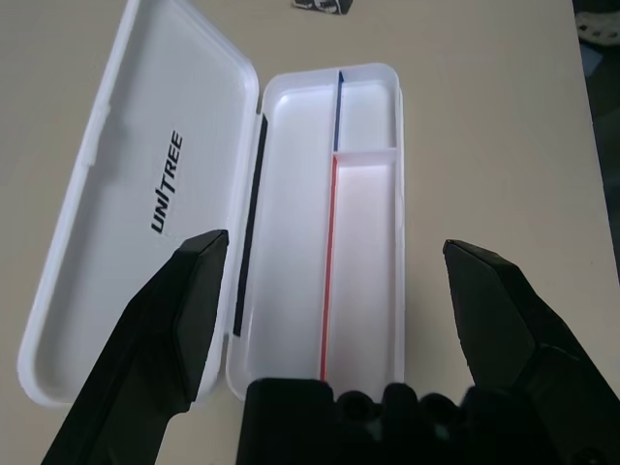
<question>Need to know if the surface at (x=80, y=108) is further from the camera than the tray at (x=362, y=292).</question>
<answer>Yes</answer>
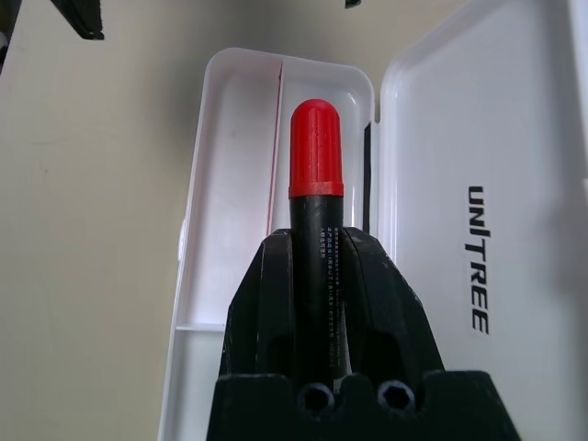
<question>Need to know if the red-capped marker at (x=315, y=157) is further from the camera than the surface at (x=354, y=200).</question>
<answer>No</answer>
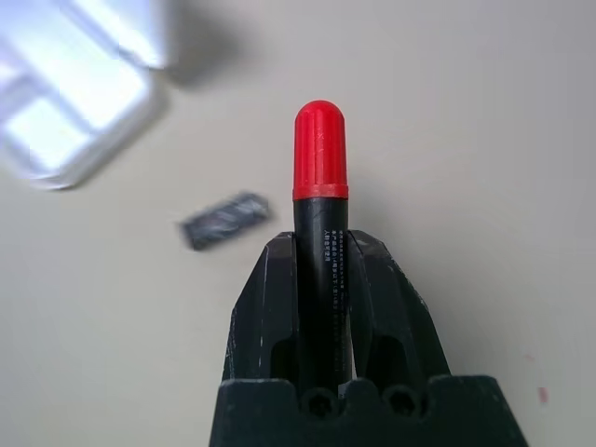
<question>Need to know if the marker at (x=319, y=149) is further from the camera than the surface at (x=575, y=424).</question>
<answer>No</answer>
